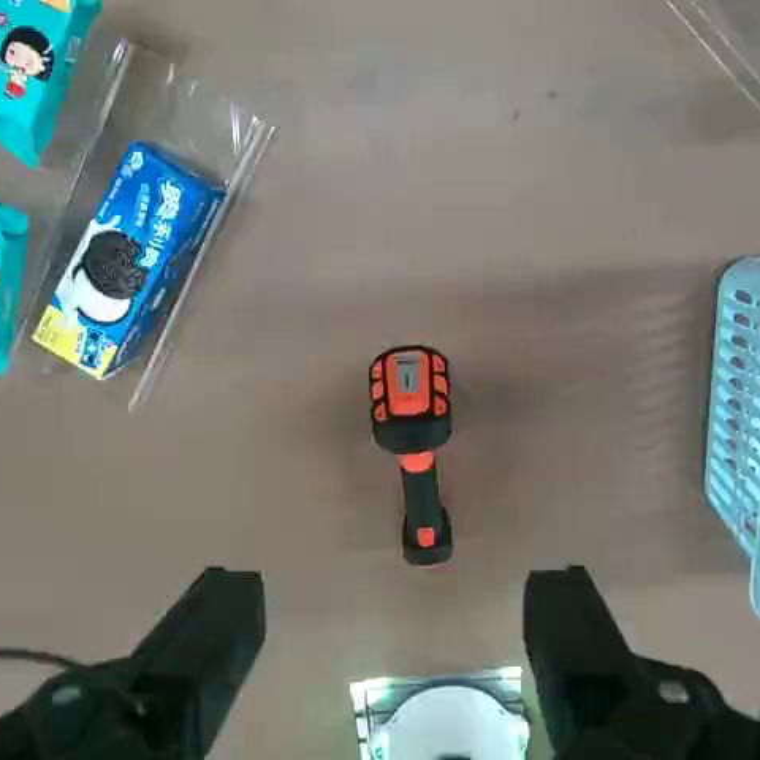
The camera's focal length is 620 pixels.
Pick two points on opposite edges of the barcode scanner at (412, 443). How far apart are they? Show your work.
Physical span ~ 20.5 cm
Edge pixels: (408, 347), (417, 564)
Span in pixels = sqrt((417 - 408)**2 + (564 - 347)**2) = 217 px
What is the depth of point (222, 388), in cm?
58.3
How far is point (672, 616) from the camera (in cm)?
69.4
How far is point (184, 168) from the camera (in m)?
0.47
